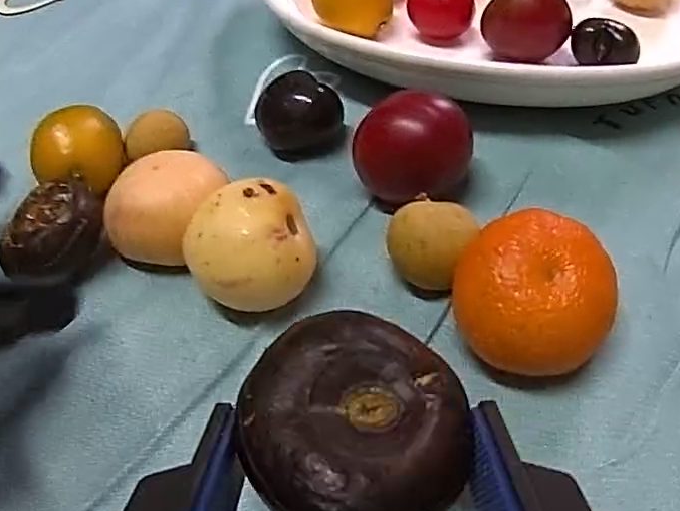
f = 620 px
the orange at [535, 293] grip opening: 4.4 cm
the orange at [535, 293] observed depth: 14.7 cm
